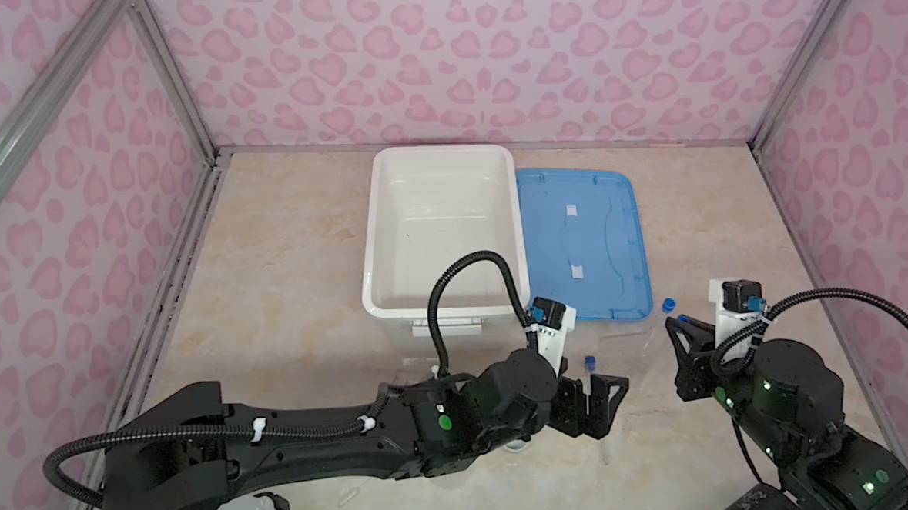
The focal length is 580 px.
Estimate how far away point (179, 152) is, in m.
1.181
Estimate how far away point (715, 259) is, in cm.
105.2
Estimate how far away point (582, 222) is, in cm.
109.5
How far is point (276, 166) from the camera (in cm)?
121.1
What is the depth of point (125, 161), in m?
0.997
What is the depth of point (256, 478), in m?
0.448
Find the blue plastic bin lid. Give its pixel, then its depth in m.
(584, 250), 1.063 m
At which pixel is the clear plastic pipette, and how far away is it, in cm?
(342, 502), 80.3 cm
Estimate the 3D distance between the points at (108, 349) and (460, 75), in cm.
77.6
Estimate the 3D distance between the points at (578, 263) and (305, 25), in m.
0.656
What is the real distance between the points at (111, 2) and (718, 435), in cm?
113.3
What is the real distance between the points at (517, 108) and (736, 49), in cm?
42.8
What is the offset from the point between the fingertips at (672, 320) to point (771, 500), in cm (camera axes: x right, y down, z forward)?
8.8, 19.4, -6.9
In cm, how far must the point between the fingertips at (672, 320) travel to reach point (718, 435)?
25.5
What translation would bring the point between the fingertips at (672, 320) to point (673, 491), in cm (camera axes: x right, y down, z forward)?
2.7, 25.5, 6.9
